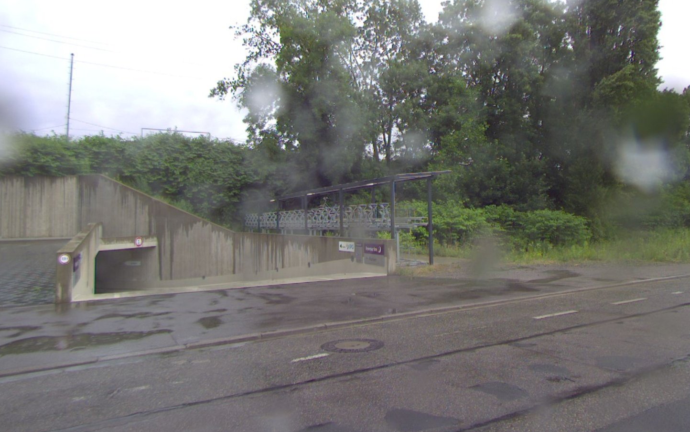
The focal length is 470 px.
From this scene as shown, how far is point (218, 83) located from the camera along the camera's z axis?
1654 inches

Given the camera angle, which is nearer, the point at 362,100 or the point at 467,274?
the point at 467,274

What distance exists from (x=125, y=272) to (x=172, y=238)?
430cm

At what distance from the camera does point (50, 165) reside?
109ft

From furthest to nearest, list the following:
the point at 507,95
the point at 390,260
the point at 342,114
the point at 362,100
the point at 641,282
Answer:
the point at 507,95
the point at 362,100
the point at 342,114
the point at 390,260
the point at 641,282

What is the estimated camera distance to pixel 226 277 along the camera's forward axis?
97.4 feet

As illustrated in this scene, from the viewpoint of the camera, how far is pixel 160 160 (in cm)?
3649

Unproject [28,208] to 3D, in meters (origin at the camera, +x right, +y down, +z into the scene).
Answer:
(-21.30, -0.49, 32.59)

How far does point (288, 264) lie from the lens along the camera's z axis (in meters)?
21.4

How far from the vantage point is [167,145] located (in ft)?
124

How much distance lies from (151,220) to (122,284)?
467 cm

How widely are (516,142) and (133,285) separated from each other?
3219cm

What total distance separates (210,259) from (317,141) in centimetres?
1139

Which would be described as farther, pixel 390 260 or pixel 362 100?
pixel 362 100

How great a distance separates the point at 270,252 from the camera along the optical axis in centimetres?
2392

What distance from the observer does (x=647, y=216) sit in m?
47.6

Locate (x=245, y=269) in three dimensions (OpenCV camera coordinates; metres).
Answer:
(-5.90, 3.03, 28.59)

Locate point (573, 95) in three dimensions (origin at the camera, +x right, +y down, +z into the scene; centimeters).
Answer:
(2372, -1196, 4731)

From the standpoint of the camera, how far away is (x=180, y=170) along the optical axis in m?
37.1

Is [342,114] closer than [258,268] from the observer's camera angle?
No

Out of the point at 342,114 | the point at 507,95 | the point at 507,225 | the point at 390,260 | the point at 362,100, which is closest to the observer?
the point at 390,260

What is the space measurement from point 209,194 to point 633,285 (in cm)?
3287

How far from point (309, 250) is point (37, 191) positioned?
2410 cm
